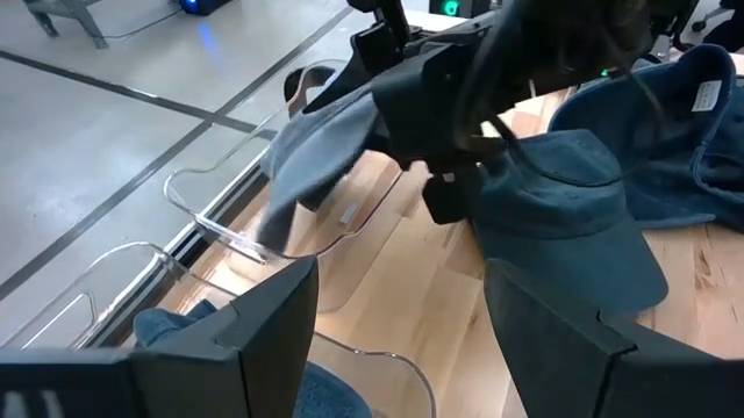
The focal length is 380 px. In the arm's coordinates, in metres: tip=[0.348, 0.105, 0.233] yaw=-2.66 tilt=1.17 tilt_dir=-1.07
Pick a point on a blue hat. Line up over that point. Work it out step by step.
Blue hat: at (682, 191)
Spot straight below the gripper: below the picture
Offset right in the picture ≈ 0.302 m
Offset up in the picture ≈ 0.233 m
Picture right, in the arm's axes = (cos(yaw), sin(yaw)) = (cos(-2.66), sin(-2.66)) = (-0.886, -0.463)
Picture up, in the arm's axes = (-sin(yaw), cos(yaw)) = (0.463, -0.886)
Move = offset right × picture right + offset up × picture up = 0.302 × (-0.886, -0.463) + 0.233 × (0.463, -0.886) = (-0.160, -0.346) m
Goal = tip + move = (0.348, 0.105) + (-0.160, -0.346) = (0.188, -0.241) m
Distance to move = √((-0.160)² + (-0.346)²) = 0.381 m
Lined up before moving (within 0.02 m)? 0.381 ≥ 0.02, so no
